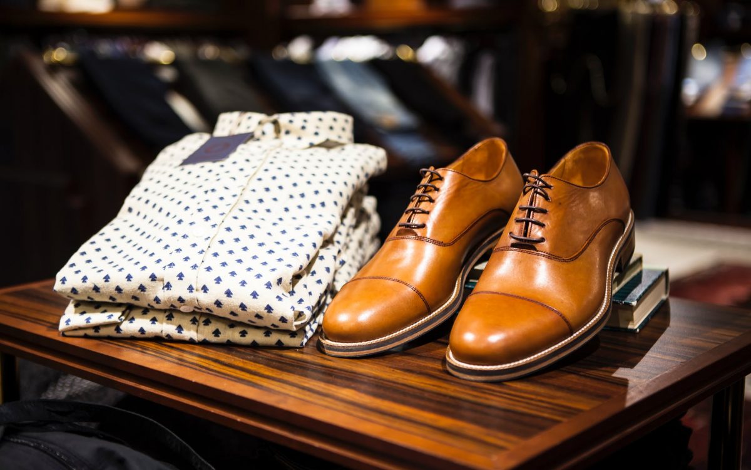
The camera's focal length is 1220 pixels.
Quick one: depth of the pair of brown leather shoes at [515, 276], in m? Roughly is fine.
1.15

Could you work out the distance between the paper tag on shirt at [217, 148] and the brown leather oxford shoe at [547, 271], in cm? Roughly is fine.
44

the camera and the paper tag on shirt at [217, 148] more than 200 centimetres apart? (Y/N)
N

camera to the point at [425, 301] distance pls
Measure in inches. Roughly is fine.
47

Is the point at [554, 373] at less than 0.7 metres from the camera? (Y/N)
N

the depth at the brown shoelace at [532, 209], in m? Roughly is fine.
1.18

